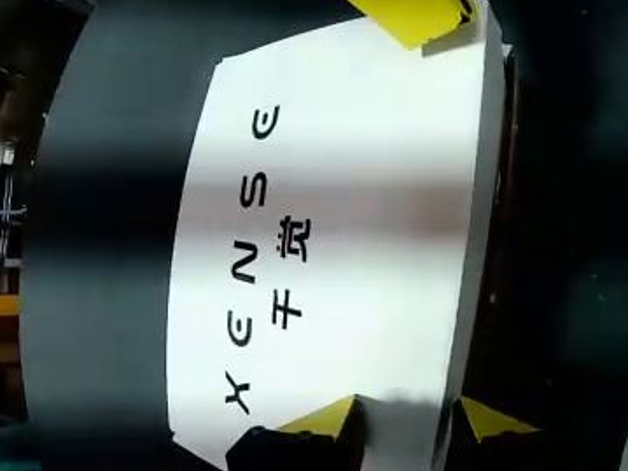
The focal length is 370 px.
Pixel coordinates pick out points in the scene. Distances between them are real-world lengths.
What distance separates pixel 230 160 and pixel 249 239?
0.037 m

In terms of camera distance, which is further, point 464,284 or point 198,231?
point 198,231

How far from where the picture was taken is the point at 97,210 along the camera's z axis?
0.294m

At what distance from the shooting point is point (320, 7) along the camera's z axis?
7.84 inches

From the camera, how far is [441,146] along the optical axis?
0.093 metres

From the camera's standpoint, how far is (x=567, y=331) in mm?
120

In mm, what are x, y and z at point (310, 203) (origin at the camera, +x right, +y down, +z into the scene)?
(-1, -10, 118)

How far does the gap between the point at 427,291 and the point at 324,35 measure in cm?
10.1

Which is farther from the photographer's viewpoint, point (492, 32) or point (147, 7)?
point (147, 7)

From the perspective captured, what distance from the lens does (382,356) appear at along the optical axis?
0.097 metres

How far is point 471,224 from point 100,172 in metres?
0.327

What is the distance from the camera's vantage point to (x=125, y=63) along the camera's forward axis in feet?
1.035

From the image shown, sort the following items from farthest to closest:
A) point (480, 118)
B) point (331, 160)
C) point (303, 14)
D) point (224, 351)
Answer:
point (303, 14)
point (224, 351)
point (331, 160)
point (480, 118)

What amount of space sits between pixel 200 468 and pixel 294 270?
187 mm

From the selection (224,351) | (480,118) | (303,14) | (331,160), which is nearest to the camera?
(480,118)

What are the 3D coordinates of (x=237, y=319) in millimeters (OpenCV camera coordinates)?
(-30, 30, 135)

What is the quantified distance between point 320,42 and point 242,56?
0.054 metres

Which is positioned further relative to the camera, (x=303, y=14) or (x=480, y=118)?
(x=303, y=14)

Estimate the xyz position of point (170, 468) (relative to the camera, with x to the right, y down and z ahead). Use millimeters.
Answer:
(-121, 168, 226)

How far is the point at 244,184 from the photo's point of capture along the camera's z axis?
5.52 inches

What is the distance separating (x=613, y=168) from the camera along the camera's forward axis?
11.7cm

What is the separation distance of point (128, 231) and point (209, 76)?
126 millimetres

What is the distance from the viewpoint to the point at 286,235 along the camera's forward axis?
123mm
